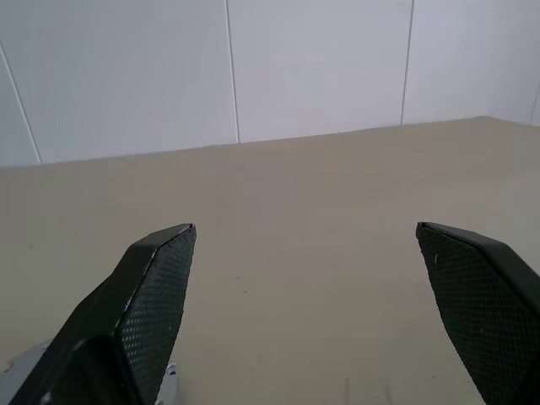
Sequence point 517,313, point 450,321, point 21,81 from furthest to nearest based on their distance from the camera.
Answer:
1. point 21,81
2. point 450,321
3. point 517,313

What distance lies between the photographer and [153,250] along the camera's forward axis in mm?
74

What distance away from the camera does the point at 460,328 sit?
81 millimetres

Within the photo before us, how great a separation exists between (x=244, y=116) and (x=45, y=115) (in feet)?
1.20

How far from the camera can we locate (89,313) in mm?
59

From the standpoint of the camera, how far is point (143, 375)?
0.215 feet

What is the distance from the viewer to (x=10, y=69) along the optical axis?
54.6 centimetres

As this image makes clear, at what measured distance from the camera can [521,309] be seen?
6.1 centimetres

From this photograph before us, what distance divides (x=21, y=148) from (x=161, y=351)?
697mm

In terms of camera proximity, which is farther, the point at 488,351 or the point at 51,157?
the point at 51,157

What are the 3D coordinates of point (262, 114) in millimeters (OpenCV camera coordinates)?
(-21, -194, 683)

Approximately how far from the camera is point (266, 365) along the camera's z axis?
0.19 meters

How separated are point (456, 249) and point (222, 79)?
2.065ft

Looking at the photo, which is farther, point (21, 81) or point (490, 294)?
point (21, 81)

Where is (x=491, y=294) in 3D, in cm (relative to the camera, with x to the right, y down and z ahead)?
(4.6, 1.8, 6.9)

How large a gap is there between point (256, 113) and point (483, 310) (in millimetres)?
649

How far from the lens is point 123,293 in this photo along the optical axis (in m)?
0.06

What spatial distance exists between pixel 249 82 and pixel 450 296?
0.64 metres

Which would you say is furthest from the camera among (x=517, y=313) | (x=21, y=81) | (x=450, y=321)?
(x=21, y=81)

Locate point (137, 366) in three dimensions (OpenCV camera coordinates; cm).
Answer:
(-2.6, 3.1, 6.3)

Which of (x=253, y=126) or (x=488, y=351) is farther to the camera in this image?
(x=253, y=126)

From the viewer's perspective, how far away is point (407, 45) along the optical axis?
721 millimetres

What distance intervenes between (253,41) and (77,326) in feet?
2.16
